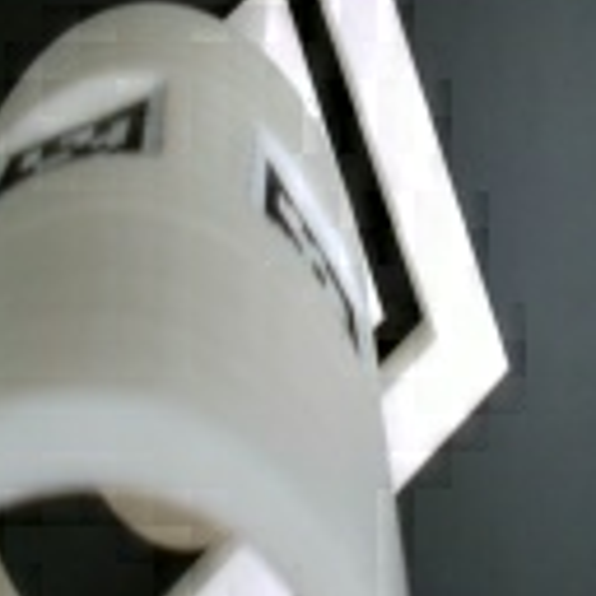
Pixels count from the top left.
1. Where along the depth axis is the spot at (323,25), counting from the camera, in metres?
The estimated depth of the spot at (323,25) from the camera is 0.285 m.
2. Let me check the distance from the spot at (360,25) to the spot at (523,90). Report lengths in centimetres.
As the crow flies, the spot at (360,25) to the spot at (523,90) is 7.6 cm.
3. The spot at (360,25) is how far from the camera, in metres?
Measured from the camera, the spot at (360,25) is 0.256 m away.
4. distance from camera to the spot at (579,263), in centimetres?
From the lens, the spot at (579,263) is about 29.2 cm away.
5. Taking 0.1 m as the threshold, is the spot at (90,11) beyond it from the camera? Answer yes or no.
yes
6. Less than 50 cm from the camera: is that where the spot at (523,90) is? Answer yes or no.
yes
